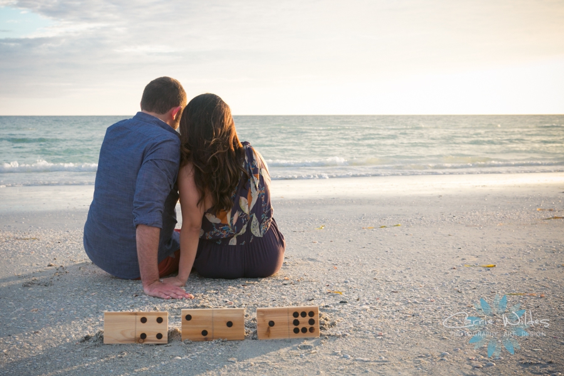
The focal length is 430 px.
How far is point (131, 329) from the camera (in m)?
2.316
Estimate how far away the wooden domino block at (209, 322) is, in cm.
236.5
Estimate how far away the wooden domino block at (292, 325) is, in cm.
239.5
